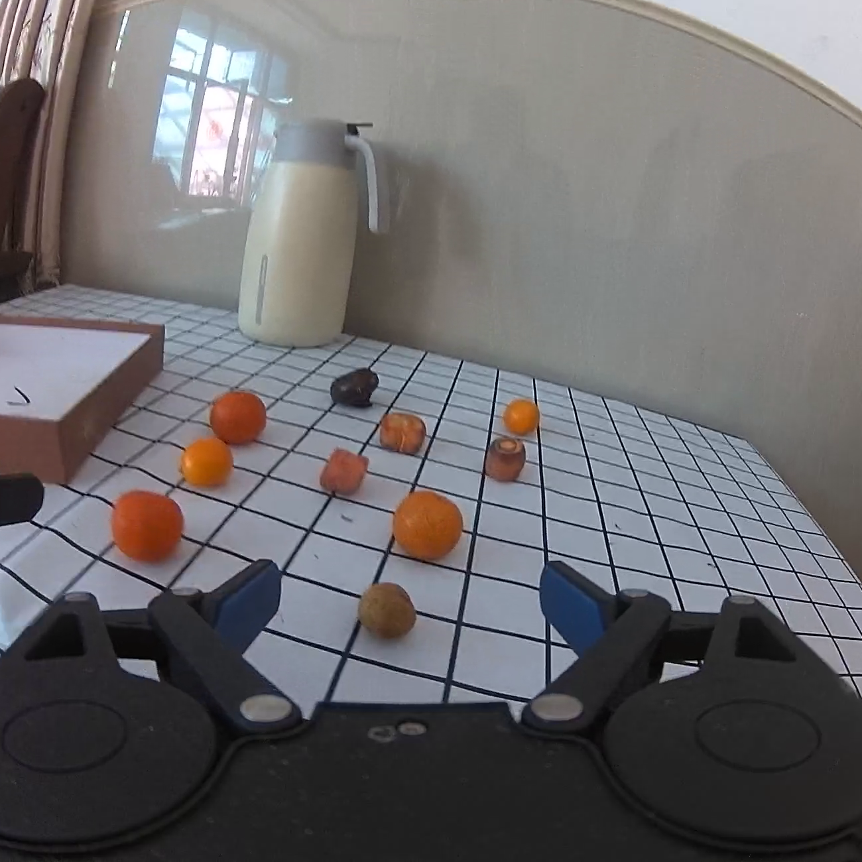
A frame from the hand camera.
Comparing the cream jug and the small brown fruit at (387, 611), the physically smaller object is the small brown fruit.
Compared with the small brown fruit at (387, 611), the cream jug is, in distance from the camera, farther.
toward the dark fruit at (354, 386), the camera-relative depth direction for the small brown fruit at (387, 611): farther
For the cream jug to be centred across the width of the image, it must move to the right.
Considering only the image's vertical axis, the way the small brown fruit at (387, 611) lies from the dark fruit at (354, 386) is down.
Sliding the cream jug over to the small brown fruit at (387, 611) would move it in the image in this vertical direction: down.
